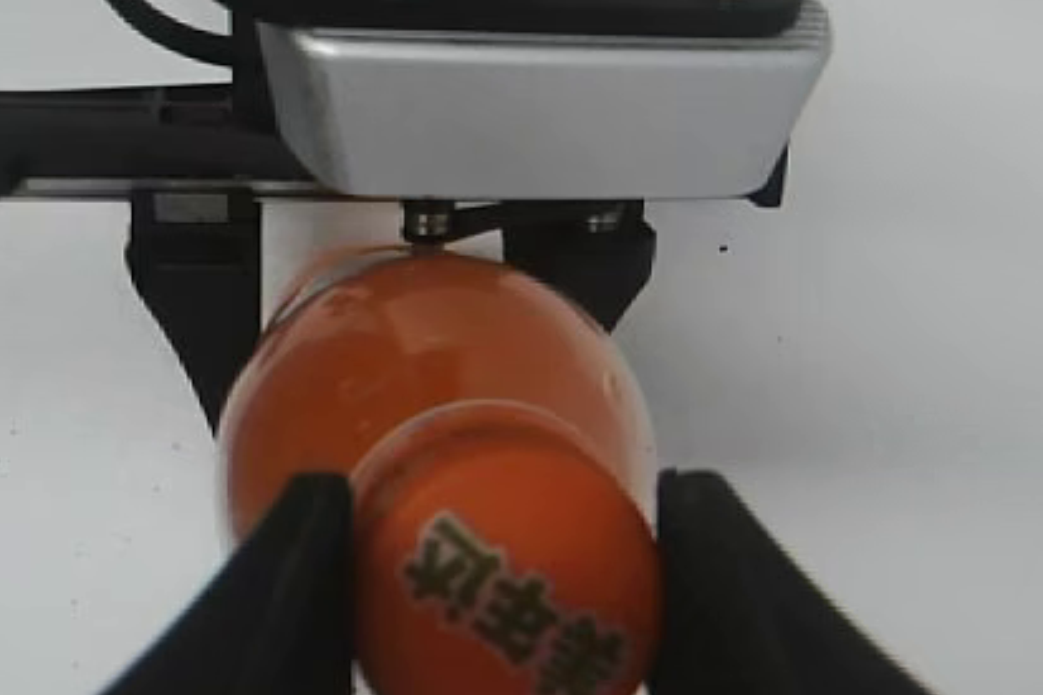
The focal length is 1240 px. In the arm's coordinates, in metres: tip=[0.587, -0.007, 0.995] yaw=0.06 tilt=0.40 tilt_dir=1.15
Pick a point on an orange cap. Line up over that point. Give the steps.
Orange cap: pixel (503, 617)
Going straight down, the gripper lands at: (508, 572)
Gap right in the image ≈ -0.004 m
Gap up in the image ≈ 0.000 m
Image right, in the arm's axes = (cos(yaw), sin(yaw)) = (cos(0.06), sin(0.06)) = (0.998, 0.060)
Image up, in the arm's axes = (-sin(yaw), cos(yaw)) = (-0.060, 0.998)
Move = gap right × image right + gap up × image up = -0.004 × (0.998, 0.060) + 0.000 × (-0.060, 0.998) = (-0.004, 0.000) m
Goal = tip + move = (0.587, -0.007) + (-0.004, 0.000) = (0.583, -0.007) m
Length of the move = √((-0.004)² + 0.000²) = 0.004 m
Lined up already (within 0.02 m)? 0.004 < 0.02, so yes
